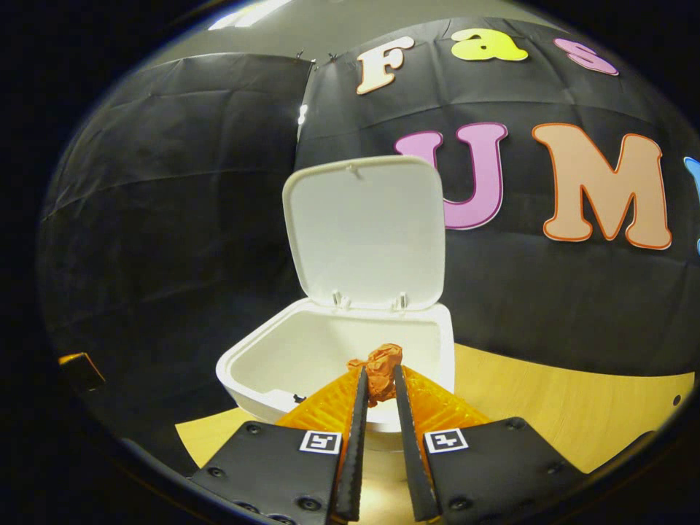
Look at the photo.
(1) distance camera the surface at (289,300)
Report lengths in cm. Answer in a sentence.
Solution: The camera sees the surface at (289,300) at a depth of 88.6 centimeters.
(2) Which one is closer to the lens, the surface at (333,153) or the paper at (379,367), in this image? Answer in a sentence.
Solution: Looking at the surface at (333,153) and the paper at (379,367), the camera sits closer to the paper at (379,367).
(3) Which of the surface at (344,383) and the surface at (510,292) is the camera farther from? Answer in a sentence.
Solution: Looking at the surface at (344,383) and the surface at (510,292), the one further back is the surface at (510,292).
